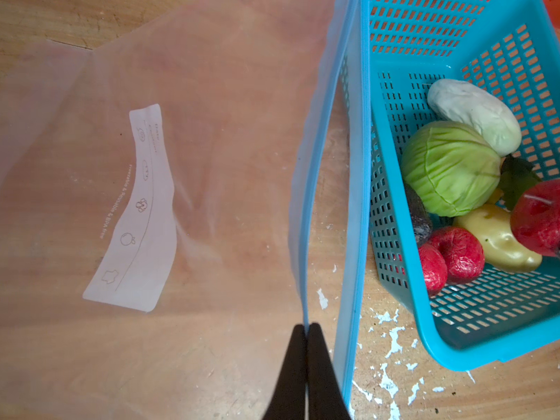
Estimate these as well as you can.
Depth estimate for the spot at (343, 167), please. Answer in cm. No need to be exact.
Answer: 29 cm.
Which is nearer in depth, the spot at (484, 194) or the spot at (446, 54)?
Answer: The spot at (484, 194) is closer to the camera.
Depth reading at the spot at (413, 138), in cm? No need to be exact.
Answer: Its depth is about 25 cm.
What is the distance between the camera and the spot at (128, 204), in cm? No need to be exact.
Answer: Around 24 cm.
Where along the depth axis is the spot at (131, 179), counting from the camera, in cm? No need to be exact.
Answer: Estimated at 25 cm.
